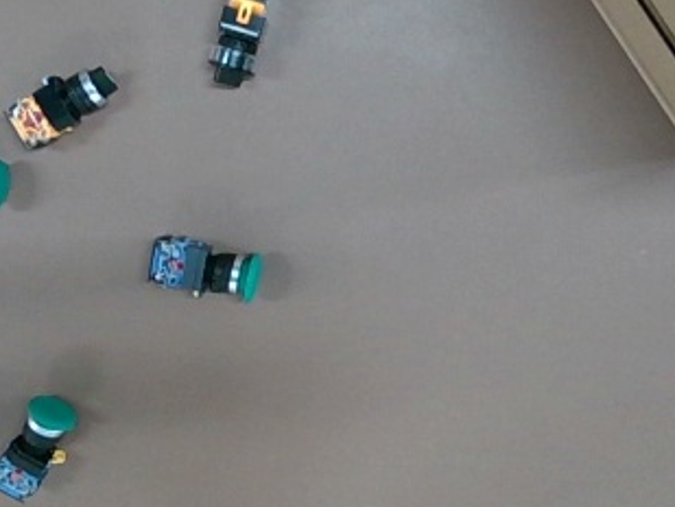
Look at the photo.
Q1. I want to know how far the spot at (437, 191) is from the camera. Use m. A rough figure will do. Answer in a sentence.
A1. The camera is separated from the spot at (437, 191) by 0.64 metres.

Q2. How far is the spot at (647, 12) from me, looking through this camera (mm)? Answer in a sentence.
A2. Seen from the camera, the spot at (647, 12) lies at a depth of 539 millimetres.

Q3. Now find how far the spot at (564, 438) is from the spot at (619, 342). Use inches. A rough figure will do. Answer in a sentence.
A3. The segment joining the spot at (619, 342) and the spot at (564, 438) has a length of 3 inches.

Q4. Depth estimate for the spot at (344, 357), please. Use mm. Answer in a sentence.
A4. The estimated depth of the spot at (344, 357) from the camera is 657 millimetres.

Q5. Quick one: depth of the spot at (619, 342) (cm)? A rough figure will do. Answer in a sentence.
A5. In camera coordinates, the spot at (619, 342) has a depth of 66 centimetres.

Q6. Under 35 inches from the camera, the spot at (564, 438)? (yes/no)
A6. yes

